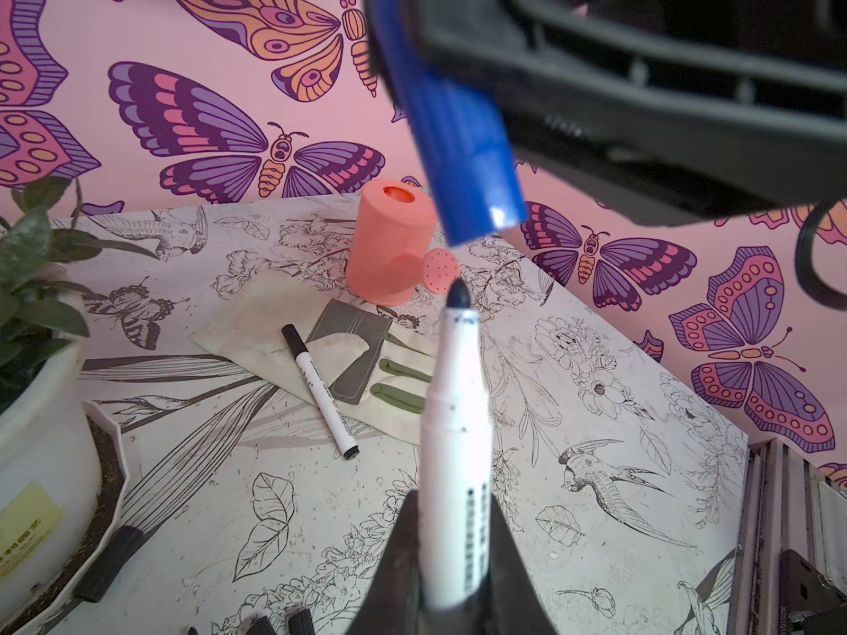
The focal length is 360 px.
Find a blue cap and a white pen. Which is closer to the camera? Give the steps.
Blue cap: at (456, 124), depth ≈ 4.9 cm
White pen: at (318, 389), depth ≈ 32.4 cm
Compare the depths: 4.9 < 32.4
Closer to the camera: blue cap
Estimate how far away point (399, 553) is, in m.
0.065
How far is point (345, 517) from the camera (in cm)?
27.7
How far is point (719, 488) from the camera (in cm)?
44.0
